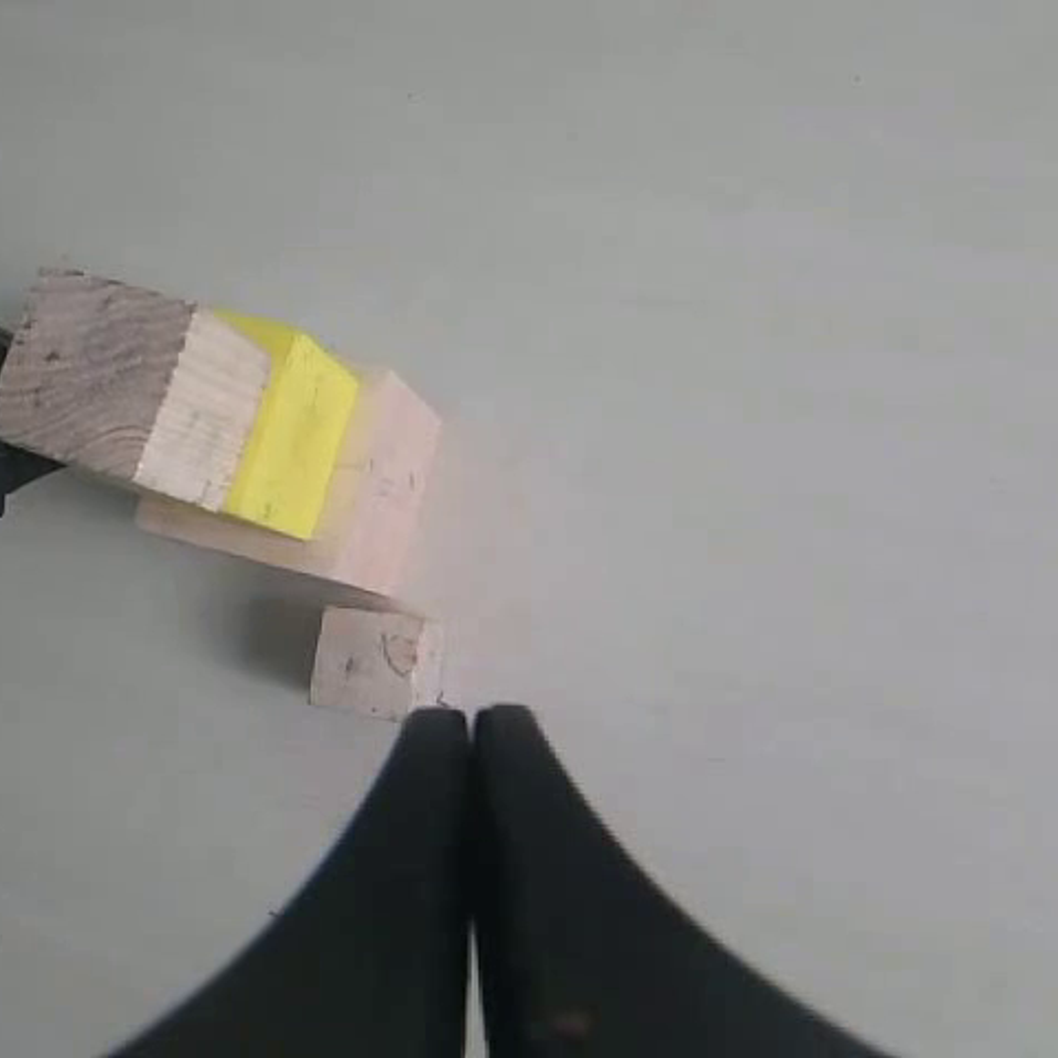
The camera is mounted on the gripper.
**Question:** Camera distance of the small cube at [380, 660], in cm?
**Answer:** 40.9 cm

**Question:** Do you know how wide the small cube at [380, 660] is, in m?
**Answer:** 0.048 m

